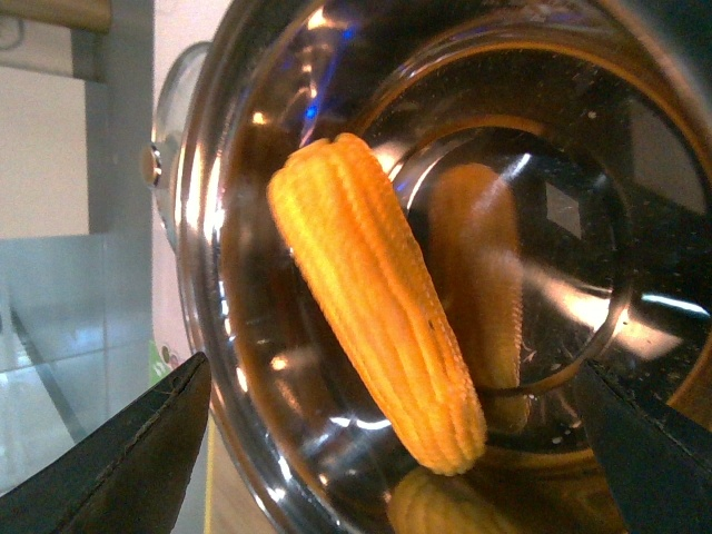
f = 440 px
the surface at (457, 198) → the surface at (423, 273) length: 5 cm
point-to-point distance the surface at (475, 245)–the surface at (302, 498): 14 cm
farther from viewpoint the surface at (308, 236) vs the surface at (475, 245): the surface at (475, 245)
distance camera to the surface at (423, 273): 18 cm
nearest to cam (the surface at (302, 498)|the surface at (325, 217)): the surface at (325, 217)
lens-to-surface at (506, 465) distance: 20 cm
